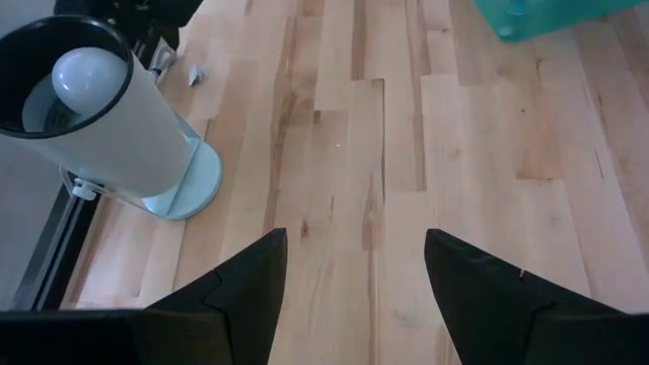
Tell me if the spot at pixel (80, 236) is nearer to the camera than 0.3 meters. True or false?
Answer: False.
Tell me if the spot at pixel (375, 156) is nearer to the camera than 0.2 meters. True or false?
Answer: False.
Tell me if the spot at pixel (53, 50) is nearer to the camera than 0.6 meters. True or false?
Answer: True.
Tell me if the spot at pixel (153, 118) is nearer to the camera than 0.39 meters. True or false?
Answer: True.
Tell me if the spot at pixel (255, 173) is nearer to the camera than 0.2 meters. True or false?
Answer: False.
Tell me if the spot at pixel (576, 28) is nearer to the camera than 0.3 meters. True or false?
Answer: False.
